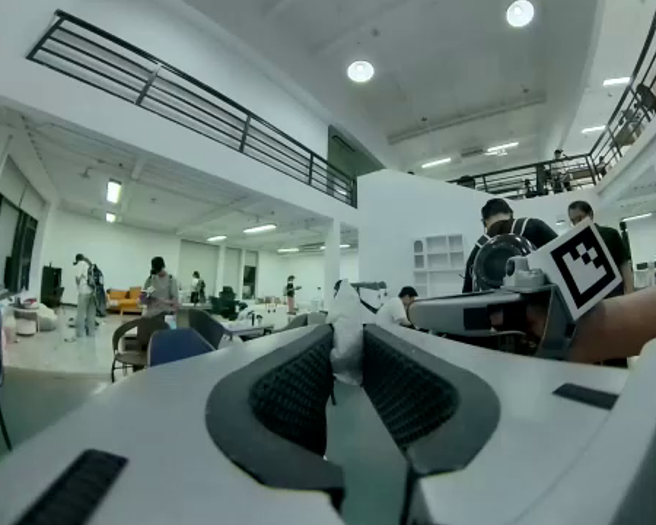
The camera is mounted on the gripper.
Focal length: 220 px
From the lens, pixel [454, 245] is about 411.6 centimeters away.
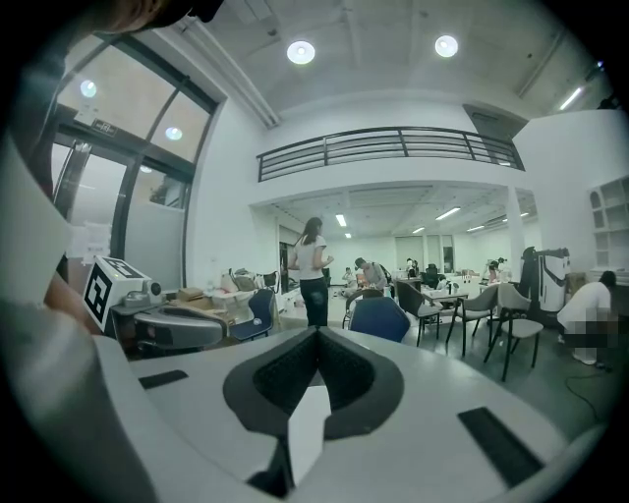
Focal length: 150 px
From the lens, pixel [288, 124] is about 345.5 centimeters away.
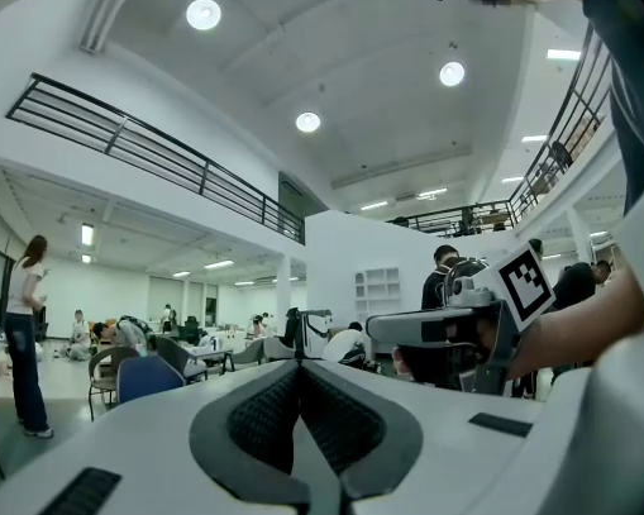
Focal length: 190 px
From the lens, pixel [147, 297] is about 536.1 centimeters away.
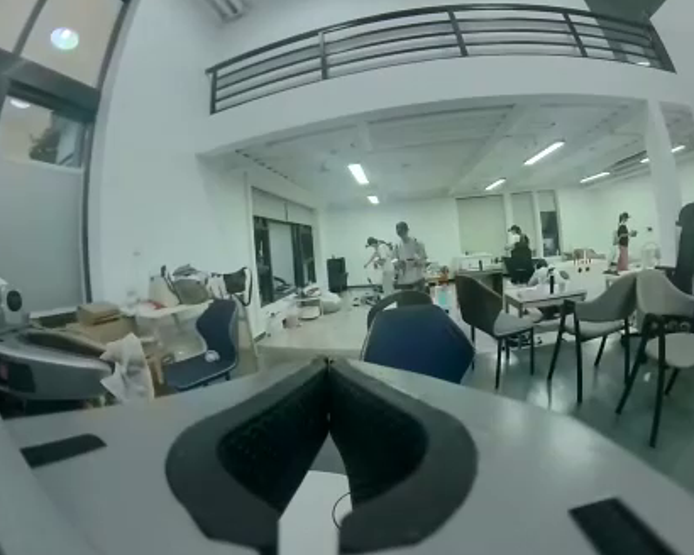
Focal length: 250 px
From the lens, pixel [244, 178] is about 396.6 centimeters away.
